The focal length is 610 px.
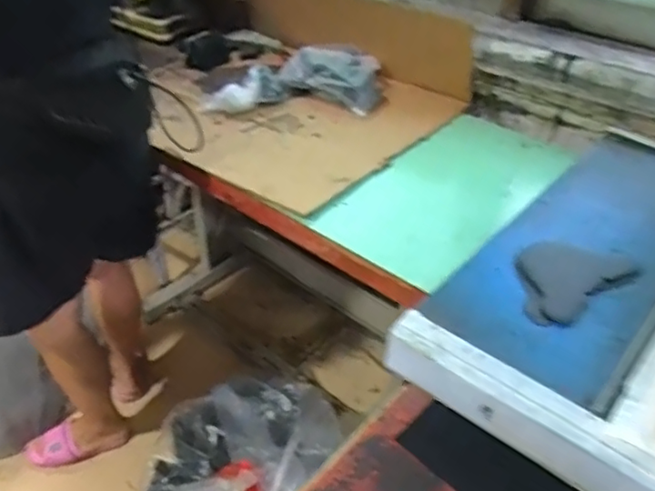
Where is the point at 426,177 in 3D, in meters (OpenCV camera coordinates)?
(0.186, -0.127, 1.152)

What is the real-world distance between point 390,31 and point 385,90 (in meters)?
0.129

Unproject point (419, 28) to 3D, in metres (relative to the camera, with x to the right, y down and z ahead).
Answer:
(0.194, -0.457, 1.289)

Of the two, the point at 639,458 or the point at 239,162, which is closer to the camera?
the point at 639,458

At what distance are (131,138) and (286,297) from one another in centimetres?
92.6

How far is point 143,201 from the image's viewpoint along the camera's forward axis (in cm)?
118.4

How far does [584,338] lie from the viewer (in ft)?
1.816

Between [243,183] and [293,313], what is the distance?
0.833m

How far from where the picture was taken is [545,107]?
1.238 m

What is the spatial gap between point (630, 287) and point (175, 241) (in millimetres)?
1686

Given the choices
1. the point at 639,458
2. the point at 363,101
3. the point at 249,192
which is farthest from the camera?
the point at 363,101

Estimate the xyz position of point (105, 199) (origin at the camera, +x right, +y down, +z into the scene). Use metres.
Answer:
(-0.404, -0.083, 1.113)

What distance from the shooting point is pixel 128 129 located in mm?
1062

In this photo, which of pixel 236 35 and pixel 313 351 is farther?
pixel 313 351

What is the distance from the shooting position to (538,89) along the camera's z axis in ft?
4.029

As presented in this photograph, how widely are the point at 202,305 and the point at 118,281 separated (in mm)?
566

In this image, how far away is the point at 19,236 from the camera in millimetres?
1049

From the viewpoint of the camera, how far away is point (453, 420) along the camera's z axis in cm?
61.8

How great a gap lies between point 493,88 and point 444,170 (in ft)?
0.823

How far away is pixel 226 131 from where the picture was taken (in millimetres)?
1229

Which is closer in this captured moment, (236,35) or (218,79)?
(218,79)

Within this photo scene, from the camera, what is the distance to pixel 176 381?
5.725 feet

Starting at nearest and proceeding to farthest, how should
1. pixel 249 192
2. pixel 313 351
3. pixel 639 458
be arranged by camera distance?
pixel 639 458, pixel 249 192, pixel 313 351
